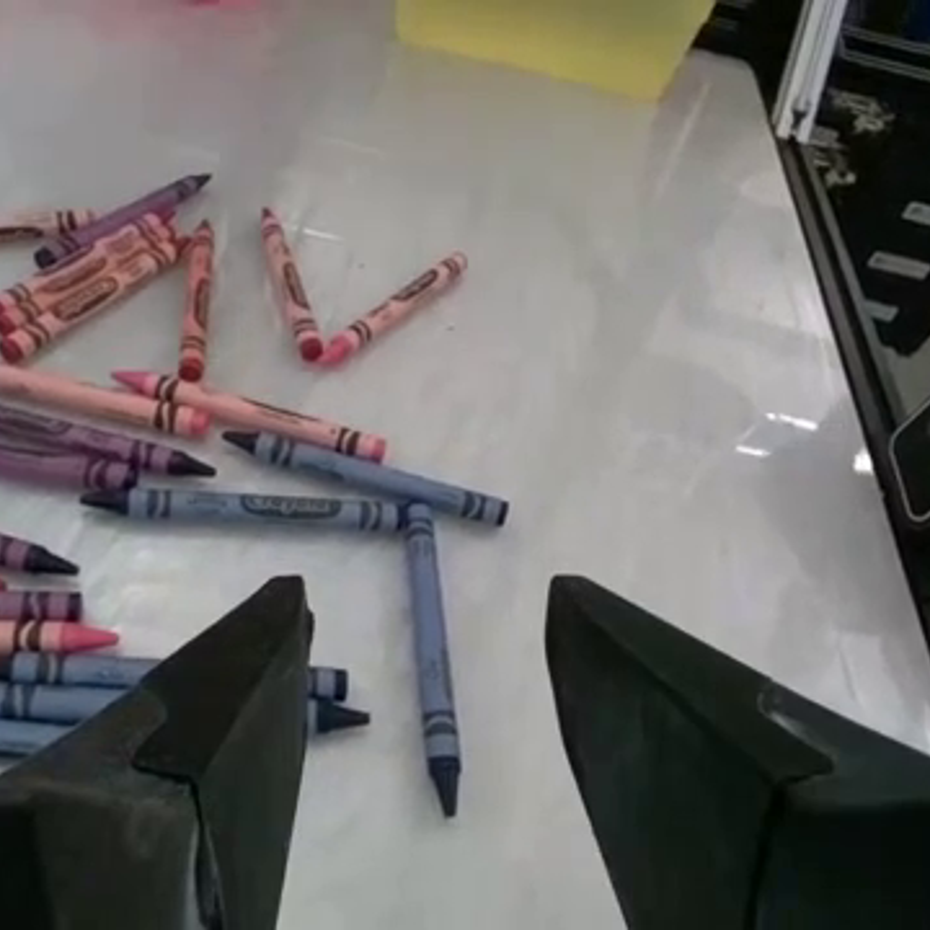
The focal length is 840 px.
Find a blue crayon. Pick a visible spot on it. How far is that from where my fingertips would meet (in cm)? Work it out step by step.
Where the fingertips would meet: pixel (427, 621), depth ≈ 11.0 cm
Blue crayon: pixel (300, 455), depth ≈ 25.9 cm
Ahead = object depth - fingertip depth = 25.9 - 11.0 = 14.9 cm
Right of the fingertips ≈ -2.5 cm
Down from the fingertips ≈ -2.5 cm
Straight-line distance = sqrt(ahead^2 + right^2 + down^2) = sqrt(14.9^2 + (-2.5)^2 + (-2.5)^2) = 15.3 cm
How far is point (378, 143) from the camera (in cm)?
42.4
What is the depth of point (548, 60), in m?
0.511
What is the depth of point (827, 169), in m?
0.614
